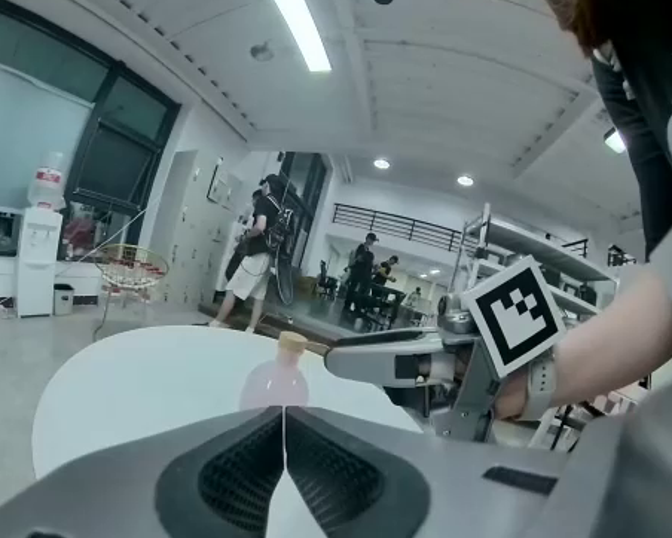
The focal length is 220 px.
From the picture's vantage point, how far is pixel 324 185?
502.4 centimetres

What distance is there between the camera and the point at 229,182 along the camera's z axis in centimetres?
254.0

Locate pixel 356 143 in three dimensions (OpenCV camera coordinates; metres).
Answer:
(0.313, -1.659, 2.897)

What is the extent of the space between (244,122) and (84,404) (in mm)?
3862

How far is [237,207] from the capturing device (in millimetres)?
2802

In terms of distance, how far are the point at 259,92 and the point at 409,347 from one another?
10.836 ft

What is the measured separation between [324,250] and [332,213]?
880mm

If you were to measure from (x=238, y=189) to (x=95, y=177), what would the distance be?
1.714 m

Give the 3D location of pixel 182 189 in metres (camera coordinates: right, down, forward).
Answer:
(-1.534, -0.882, 1.942)

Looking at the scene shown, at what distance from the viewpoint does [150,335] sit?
0.288m

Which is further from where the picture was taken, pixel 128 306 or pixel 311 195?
pixel 311 195

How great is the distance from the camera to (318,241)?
16.503 ft

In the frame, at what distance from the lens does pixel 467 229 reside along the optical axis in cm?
258.0

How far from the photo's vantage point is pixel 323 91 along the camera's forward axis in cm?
227.6

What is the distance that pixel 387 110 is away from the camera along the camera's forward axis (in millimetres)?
2414

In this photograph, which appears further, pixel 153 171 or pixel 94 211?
pixel 153 171

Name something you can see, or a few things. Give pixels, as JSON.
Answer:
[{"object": "flask", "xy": [278, 373]}]
